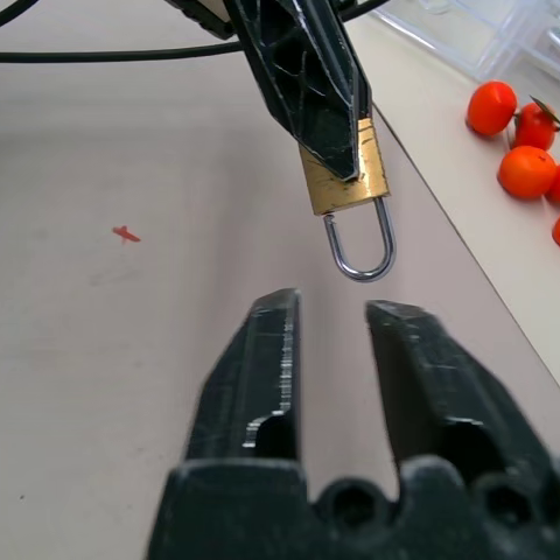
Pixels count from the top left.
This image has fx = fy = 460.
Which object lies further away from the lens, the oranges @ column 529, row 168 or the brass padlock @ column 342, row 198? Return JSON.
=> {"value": "oranges"}
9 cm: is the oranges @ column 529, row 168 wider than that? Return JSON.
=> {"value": false}
